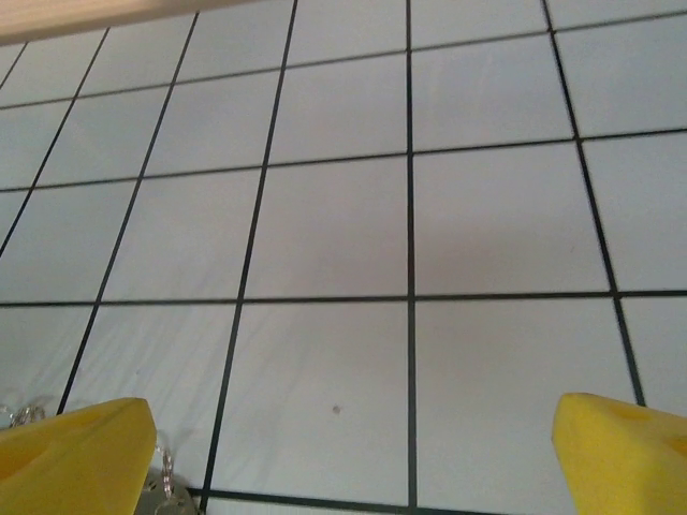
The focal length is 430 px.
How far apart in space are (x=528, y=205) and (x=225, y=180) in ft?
0.646

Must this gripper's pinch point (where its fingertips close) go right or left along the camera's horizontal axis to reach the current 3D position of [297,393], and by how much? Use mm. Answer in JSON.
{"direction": "left", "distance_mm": 25}

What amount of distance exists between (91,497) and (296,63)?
1.087 feet

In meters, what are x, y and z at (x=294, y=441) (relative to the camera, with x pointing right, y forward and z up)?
(-0.024, 0.207, -0.088)

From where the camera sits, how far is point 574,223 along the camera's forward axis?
0.229m

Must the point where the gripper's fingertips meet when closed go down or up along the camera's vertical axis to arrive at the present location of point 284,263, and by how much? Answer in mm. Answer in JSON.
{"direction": "up", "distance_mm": 34}

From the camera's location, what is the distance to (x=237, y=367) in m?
0.231

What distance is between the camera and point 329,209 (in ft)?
0.875

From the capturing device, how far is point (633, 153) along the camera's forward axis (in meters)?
0.241

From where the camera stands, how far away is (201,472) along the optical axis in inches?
8.24

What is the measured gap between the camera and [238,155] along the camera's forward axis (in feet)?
1.000

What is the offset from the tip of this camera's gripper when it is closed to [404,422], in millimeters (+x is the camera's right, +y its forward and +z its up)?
(27, 108, -42)

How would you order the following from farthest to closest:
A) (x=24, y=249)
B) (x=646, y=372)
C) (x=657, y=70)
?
(x=24, y=249) → (x=657, y=70) → (x=646, y=372)

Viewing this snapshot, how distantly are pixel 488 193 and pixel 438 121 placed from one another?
0.216 ft

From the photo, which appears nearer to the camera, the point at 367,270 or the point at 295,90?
the point at 367,270

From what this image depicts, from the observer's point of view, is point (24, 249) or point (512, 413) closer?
point (512, 413)

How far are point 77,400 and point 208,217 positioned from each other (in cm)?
13.3

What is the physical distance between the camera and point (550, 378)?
0.197m

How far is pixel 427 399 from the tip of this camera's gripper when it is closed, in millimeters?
121

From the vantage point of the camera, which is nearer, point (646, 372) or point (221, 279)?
point (646, 372)

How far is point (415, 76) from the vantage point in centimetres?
30.4

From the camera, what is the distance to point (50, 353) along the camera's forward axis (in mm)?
261

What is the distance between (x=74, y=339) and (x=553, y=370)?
0.896 feet

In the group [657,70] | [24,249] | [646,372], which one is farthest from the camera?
[24,249]

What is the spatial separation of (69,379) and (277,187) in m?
0.172

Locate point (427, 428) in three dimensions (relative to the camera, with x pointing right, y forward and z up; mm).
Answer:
(40, 198, -78)

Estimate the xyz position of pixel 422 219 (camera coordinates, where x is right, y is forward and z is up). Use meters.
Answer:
(0.047, 0.250, 0.025)
